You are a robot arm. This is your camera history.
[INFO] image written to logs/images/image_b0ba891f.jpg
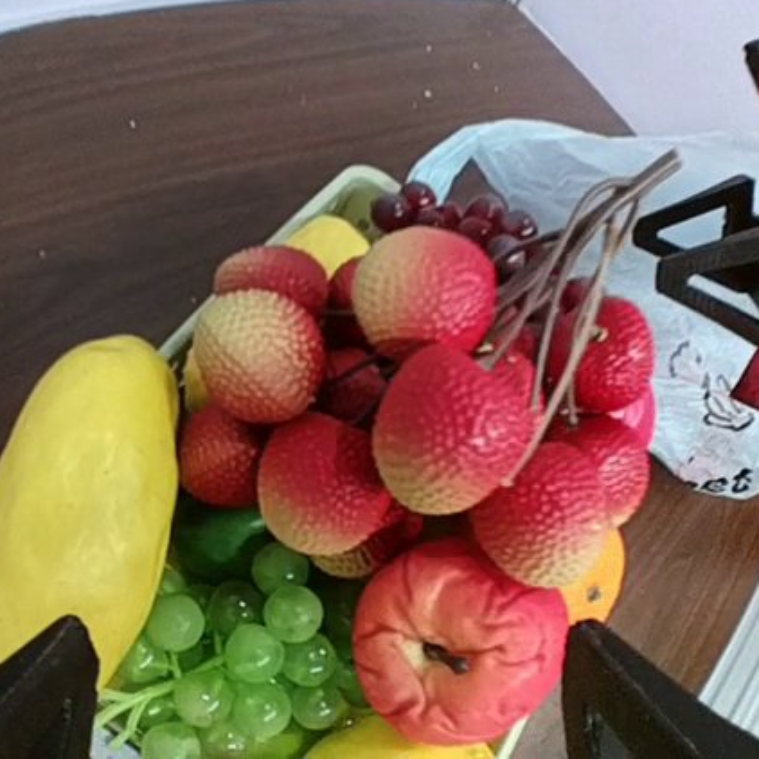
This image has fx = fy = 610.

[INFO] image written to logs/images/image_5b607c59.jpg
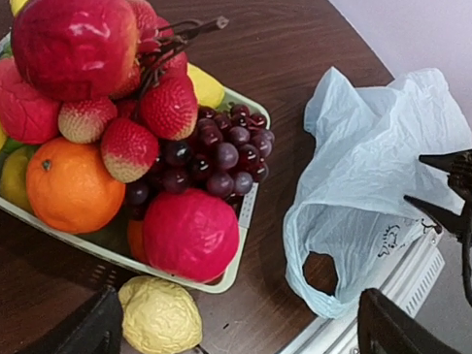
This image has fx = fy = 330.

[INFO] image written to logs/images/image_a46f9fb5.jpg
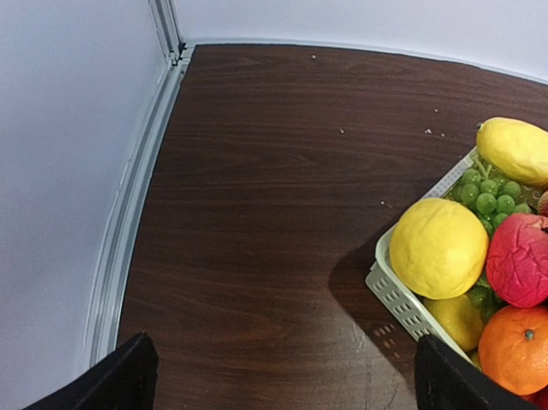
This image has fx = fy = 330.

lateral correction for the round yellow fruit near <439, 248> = right
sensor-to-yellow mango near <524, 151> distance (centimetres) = 24
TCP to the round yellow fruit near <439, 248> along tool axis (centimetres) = 10
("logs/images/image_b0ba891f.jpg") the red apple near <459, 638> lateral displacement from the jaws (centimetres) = right: 3
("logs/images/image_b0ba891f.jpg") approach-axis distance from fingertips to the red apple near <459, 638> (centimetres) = 4
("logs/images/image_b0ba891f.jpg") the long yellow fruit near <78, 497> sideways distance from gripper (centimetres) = left: 7
